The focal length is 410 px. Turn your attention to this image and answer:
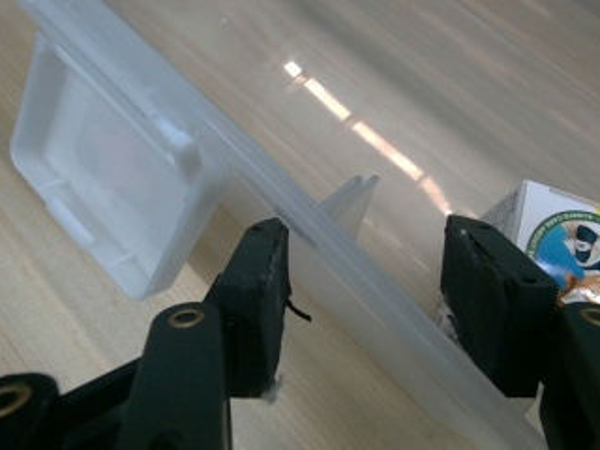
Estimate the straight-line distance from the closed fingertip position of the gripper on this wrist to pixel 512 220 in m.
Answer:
0.046

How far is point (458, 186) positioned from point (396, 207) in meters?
0.032

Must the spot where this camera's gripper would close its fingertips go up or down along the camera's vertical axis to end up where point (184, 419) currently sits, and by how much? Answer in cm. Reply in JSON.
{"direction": "down", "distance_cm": 1.7}

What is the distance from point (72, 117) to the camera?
121mm

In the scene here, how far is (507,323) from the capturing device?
7.0 cm

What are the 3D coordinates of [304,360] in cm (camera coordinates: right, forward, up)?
(0.2, 16.6, -5.5)

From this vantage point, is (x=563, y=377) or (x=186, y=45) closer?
(x=563, y=377)

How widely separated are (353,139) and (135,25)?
0.133 m

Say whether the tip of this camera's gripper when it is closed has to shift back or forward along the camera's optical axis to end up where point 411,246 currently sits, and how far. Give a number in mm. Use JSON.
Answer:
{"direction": "forward", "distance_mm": 69}

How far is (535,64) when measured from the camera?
0.210 m

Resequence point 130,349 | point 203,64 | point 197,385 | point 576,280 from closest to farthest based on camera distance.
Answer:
point 197,385, point 576,280, point 130,349, point 203,64

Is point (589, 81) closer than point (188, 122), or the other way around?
point (188, 122)

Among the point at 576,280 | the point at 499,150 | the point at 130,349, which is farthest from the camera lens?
the point at 499,150

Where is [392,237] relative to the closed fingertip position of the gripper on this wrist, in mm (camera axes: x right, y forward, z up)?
(25, 71, 1)

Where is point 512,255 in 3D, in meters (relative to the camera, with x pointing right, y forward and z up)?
(0.042, 0.078, -0.006)

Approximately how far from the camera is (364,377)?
0.536 ft

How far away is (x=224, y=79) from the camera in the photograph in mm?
211

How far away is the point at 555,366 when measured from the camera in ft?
0.218

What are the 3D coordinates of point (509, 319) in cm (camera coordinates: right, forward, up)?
(3.7, 7.0, -1.7)

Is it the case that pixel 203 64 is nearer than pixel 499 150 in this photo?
No

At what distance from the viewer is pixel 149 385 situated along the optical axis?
0.183 feet

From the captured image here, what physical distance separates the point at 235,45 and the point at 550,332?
20.3 centimetres

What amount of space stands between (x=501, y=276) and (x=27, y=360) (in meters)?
0.181

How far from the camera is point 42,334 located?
17.3 centimetres

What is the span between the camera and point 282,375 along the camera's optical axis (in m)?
0.165

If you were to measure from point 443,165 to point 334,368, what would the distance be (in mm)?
107

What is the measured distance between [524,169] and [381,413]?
0.132m
